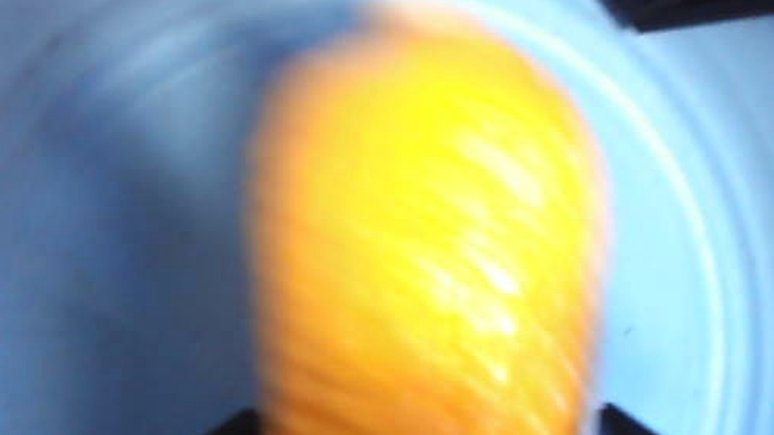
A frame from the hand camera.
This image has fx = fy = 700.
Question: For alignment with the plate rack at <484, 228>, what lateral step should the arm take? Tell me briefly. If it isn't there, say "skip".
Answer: skip

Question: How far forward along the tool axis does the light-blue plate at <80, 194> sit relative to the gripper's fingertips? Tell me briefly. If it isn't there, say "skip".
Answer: The light-blue plate at <80, 194> is 0.023 meters ahead.

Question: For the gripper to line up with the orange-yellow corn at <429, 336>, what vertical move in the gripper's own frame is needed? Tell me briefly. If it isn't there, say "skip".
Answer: Target offset 0.022 meters up.

